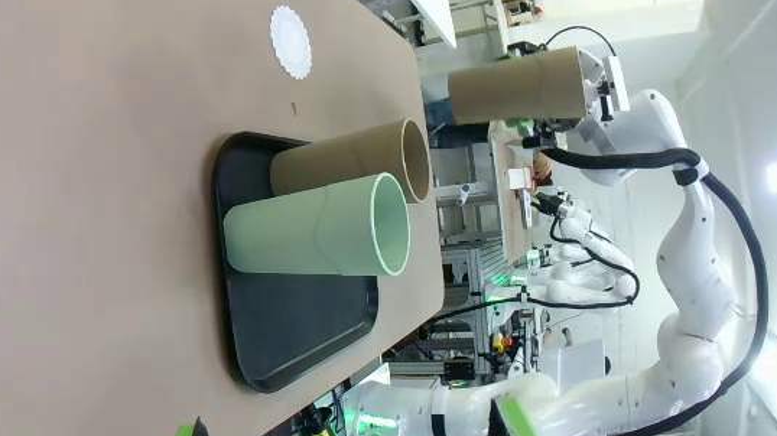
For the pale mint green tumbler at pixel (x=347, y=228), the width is 7cm.
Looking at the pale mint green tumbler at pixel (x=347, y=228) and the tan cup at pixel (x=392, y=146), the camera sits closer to the pale mint green tumbler.
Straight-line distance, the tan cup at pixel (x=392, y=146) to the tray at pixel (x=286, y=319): 22cm.
